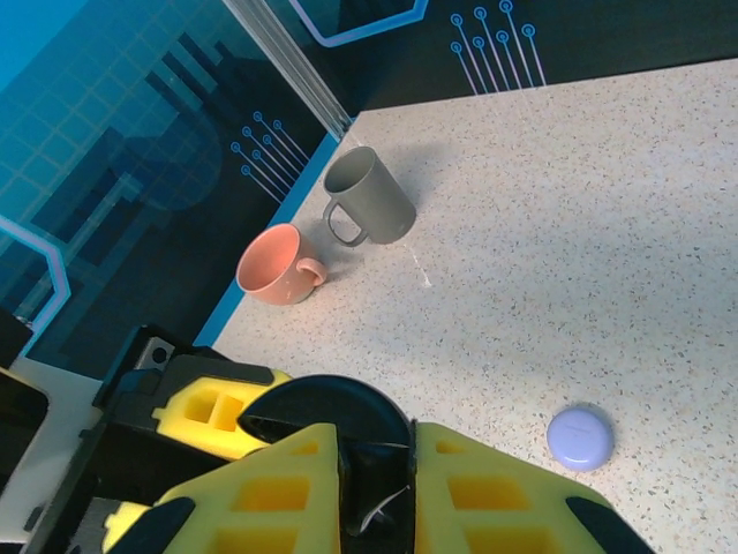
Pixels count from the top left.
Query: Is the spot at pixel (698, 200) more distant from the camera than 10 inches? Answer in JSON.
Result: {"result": true}
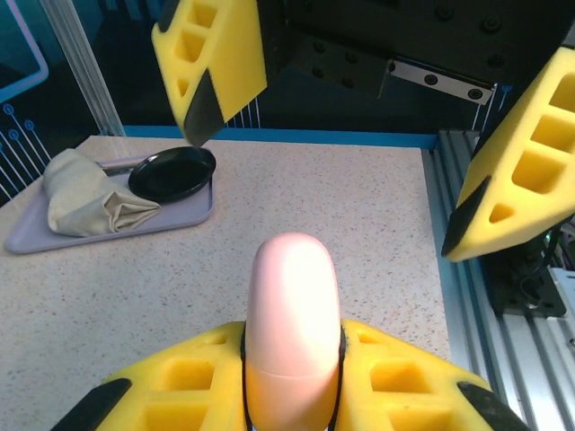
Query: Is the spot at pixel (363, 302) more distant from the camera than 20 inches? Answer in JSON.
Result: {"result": false}
